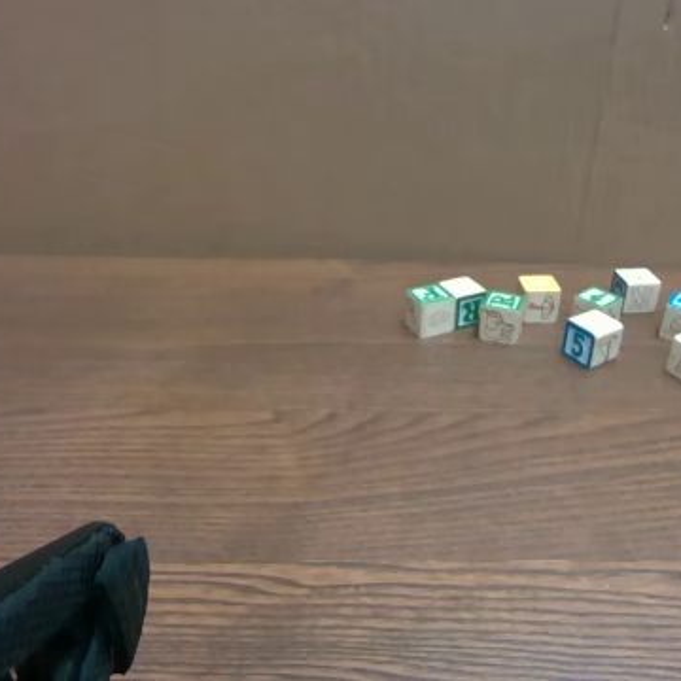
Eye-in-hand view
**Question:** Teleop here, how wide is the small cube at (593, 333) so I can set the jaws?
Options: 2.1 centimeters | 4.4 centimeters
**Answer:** 4.4 centimeters

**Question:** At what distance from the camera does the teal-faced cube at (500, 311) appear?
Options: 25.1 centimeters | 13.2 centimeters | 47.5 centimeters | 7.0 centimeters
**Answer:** 47.5 centimeters

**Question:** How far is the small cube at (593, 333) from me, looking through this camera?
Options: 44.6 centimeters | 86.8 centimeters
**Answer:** 44.6 centimeters

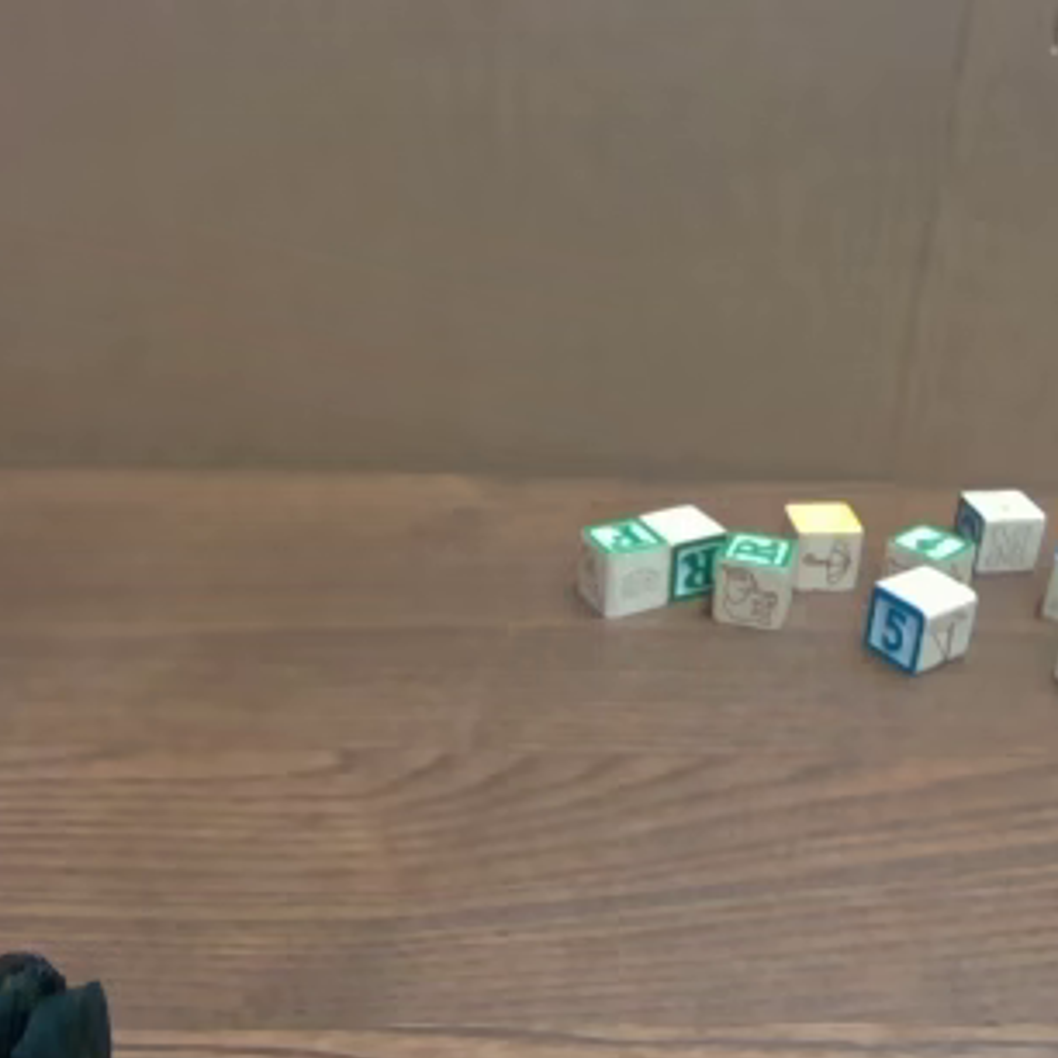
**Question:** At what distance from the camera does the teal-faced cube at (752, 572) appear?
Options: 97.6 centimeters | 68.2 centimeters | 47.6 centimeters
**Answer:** 47.6 centimeters

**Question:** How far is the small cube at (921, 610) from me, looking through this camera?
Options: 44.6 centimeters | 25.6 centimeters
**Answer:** 44.6 centimeters

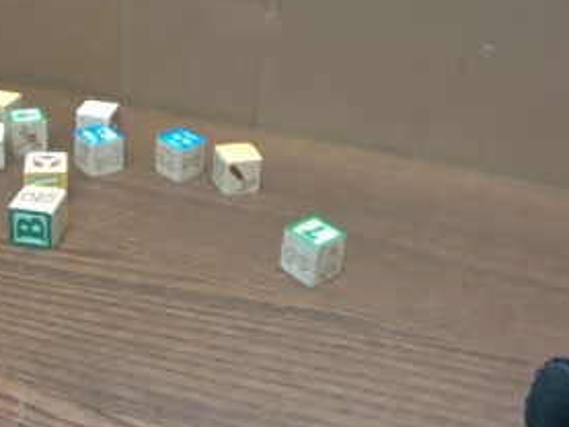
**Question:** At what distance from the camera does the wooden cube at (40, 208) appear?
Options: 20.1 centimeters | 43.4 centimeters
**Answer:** 43.4 centimeters

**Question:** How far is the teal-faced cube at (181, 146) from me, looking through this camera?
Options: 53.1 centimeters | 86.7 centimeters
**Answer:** 53.1 centimeters

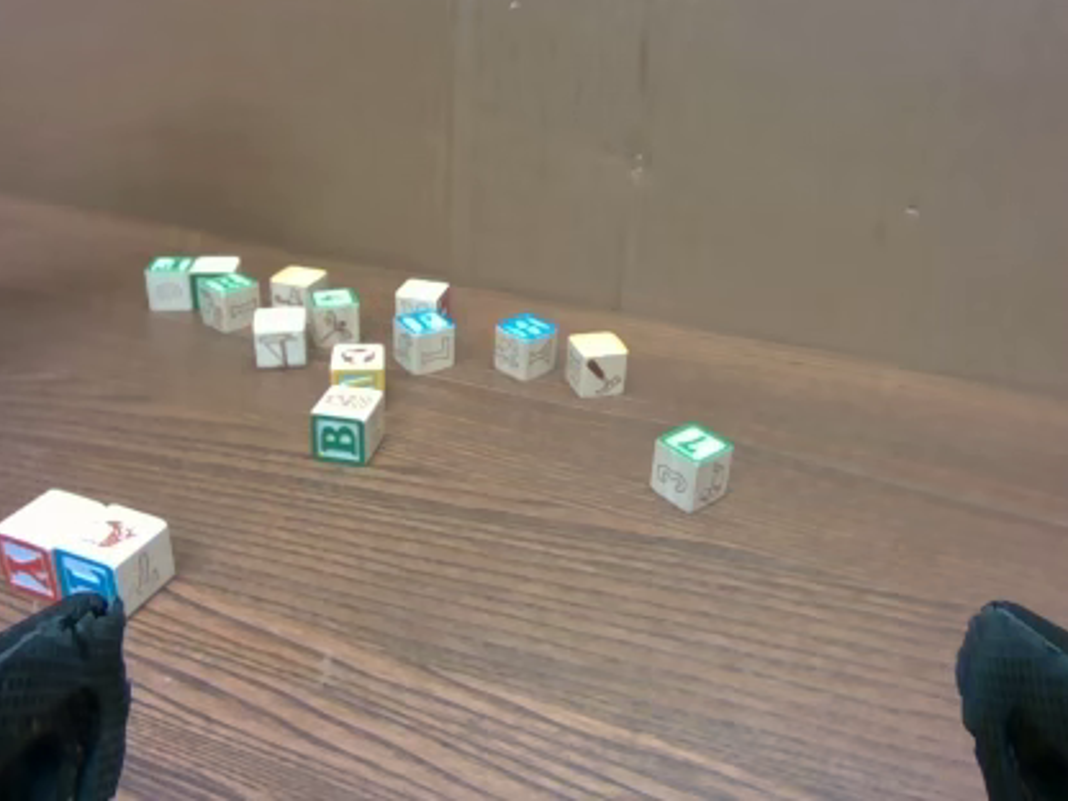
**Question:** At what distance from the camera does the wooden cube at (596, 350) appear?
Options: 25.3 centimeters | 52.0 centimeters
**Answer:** 52.0 centimeters

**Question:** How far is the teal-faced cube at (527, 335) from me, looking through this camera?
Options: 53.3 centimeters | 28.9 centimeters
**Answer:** 53.3 centimeters

